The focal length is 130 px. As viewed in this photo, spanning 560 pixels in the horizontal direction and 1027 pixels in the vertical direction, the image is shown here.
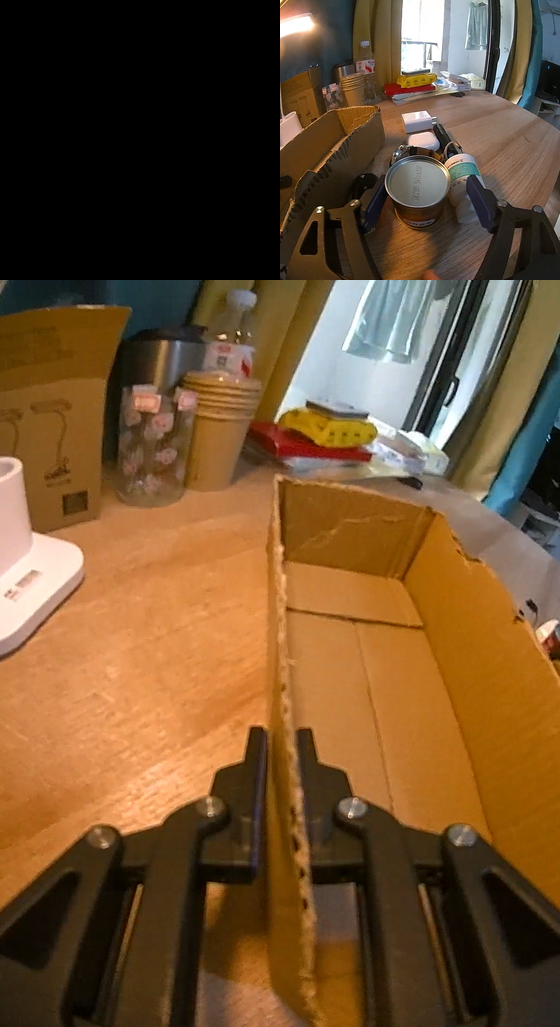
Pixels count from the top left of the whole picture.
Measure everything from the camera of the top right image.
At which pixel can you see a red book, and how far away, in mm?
[408,88], 427 mm

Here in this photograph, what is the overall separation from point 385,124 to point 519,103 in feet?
3.167

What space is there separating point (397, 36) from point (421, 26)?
6.475 ft

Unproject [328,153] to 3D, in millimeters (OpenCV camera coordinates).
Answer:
(-182, 26, 217)

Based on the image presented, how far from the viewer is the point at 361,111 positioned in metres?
0.212

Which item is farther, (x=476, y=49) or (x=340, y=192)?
(x=476, y=49)

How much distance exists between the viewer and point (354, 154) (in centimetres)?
15.4

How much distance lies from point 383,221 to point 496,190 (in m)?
0.151

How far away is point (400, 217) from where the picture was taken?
0.108 metres

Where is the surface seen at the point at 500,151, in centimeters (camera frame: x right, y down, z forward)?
(14.8, 2.1, 21.5)

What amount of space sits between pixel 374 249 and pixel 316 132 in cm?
21.4

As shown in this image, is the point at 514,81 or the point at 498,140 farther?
the point at 514,81

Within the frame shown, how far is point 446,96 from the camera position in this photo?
1.505ft

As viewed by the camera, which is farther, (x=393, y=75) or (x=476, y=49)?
(x=476, y=49)

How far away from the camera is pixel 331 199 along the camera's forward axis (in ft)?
0.382

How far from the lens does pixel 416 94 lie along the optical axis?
0.453 m

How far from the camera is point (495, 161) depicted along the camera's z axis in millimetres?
196

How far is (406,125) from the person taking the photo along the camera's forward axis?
256 mm
